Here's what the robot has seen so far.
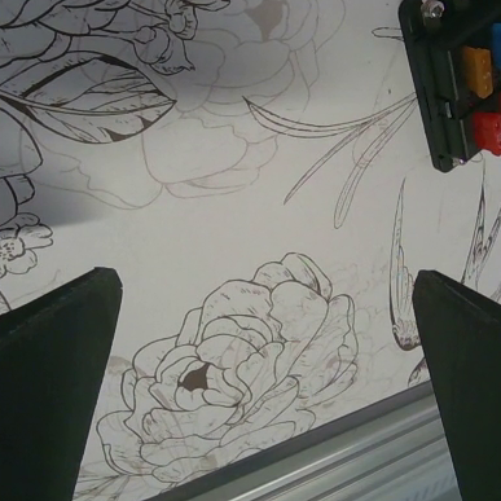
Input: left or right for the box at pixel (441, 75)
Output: Right
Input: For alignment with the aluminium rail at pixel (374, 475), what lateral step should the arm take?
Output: Right 0.081 meters
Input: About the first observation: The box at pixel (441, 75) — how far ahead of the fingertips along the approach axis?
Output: ~0.088 meters
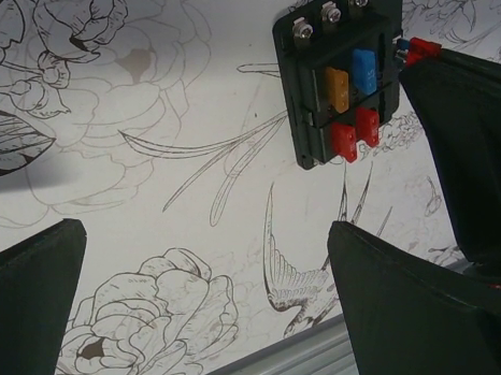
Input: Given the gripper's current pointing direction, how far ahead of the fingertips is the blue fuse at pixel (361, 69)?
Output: ~0.071 meters
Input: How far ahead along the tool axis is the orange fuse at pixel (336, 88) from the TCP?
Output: ~0.064 meters
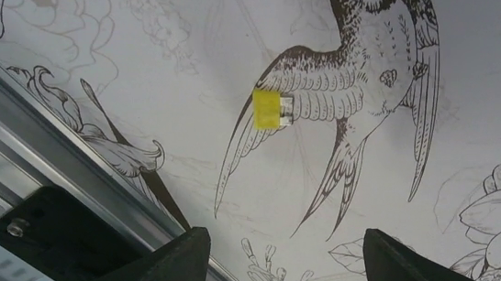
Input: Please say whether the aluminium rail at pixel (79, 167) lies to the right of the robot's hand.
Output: No
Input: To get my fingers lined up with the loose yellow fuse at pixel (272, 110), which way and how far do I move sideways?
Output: Left 0.002 meters
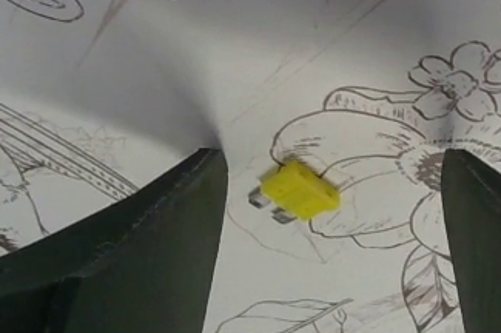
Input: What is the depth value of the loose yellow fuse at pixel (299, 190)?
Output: ~0.158 meters
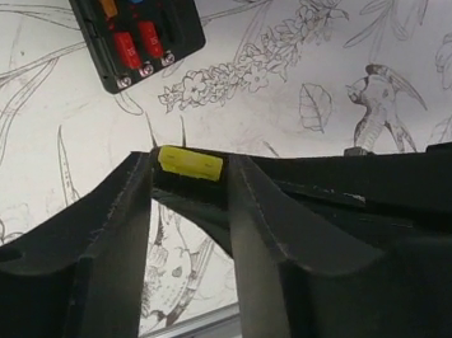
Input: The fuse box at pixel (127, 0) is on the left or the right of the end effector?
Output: Left
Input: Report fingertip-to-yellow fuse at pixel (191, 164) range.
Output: ~0.006 meters
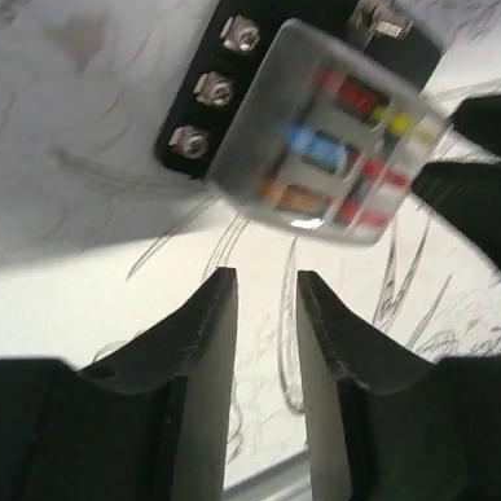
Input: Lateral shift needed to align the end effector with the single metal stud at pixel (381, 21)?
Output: Right 0.039 meters
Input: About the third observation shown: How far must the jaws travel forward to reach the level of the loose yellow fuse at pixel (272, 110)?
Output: ~0.054 meters
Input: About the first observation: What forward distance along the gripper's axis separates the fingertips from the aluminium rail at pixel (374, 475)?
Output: ~0.008 meters
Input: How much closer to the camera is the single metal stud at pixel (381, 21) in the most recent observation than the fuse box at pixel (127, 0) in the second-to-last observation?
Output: 0.104 meters
